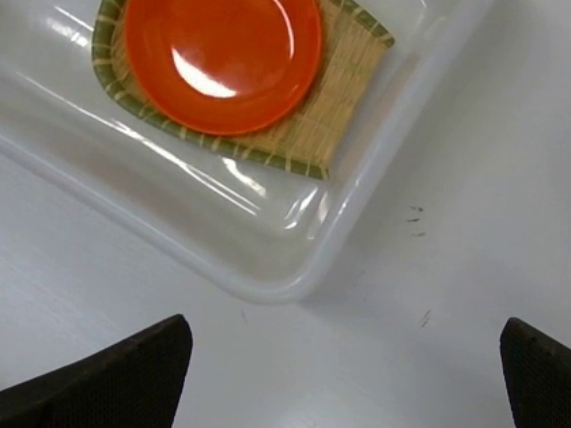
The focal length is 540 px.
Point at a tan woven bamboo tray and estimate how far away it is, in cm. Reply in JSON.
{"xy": [301, 143], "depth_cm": 42.8}
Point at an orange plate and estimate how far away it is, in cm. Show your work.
Location: (222, 18)
Edges: (125, 36), (321, 36)
Size in the image = 321 - 125 = 196 px
Physical size ≈ 15.0 cm
Distance = focal length × physical size / size in the image = 540 × 15.0 / 196 = 41.3 cm
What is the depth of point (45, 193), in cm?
44.7
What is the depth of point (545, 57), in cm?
46.5
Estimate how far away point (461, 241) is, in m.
0.477
